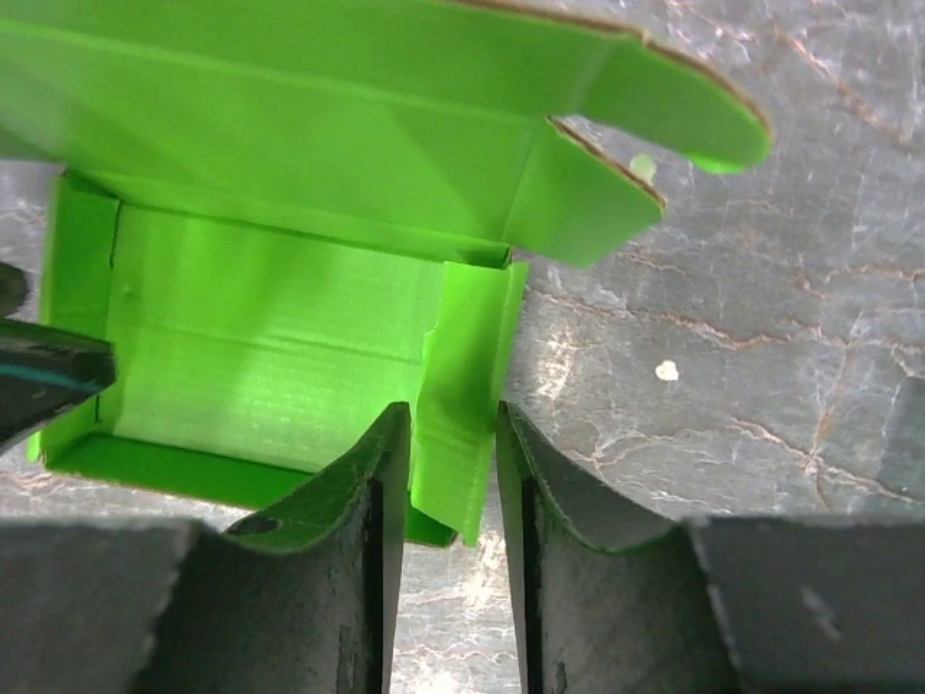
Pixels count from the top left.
(1) Is the gap between the fingertips and the box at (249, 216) smaller than 100 mm?
Solution: Yes
